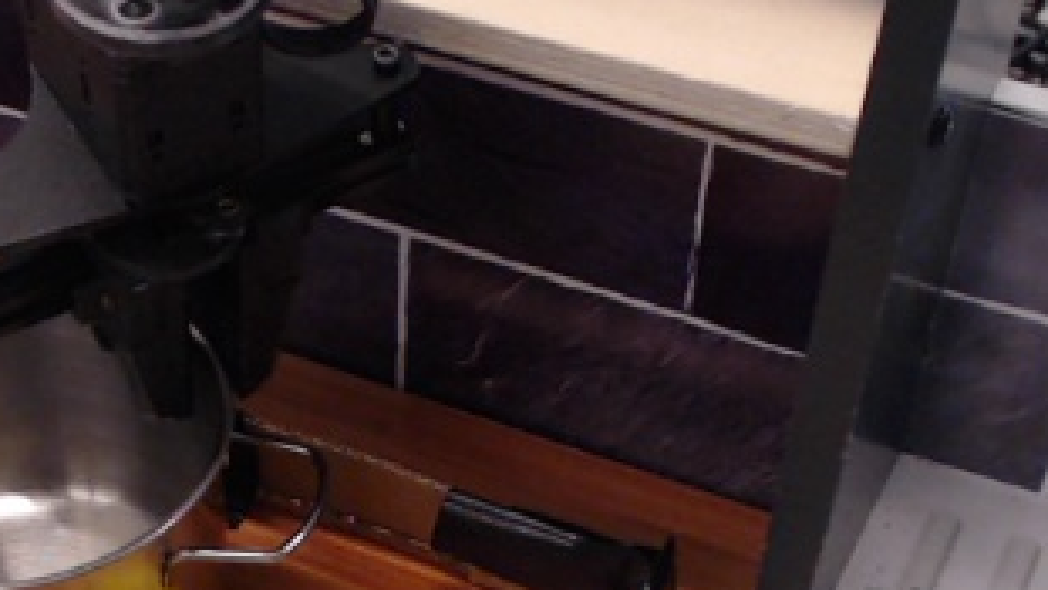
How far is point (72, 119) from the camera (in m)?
0.382
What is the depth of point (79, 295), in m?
0.395
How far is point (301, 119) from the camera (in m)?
0.386
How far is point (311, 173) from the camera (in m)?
0.403
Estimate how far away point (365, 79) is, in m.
0.392
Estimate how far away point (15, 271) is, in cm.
38.8
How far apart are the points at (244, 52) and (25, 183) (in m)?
0.050
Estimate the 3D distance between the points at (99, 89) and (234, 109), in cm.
2.5
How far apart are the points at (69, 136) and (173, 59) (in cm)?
5.1
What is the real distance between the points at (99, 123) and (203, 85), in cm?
2.2
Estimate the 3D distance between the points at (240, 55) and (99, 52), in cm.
2.5
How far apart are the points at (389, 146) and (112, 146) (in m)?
0.068
